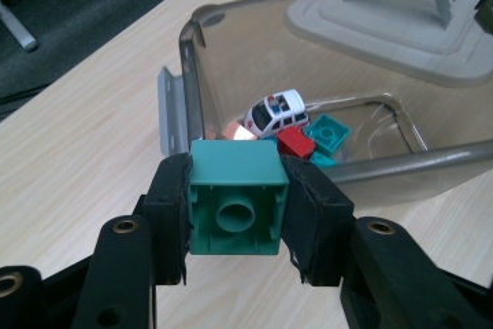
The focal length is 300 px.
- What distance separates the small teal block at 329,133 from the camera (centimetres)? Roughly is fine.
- About 29 cm.
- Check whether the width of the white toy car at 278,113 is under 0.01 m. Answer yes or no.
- No
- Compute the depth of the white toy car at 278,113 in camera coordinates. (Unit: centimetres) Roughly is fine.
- It's roughly 28 cm from the lens.
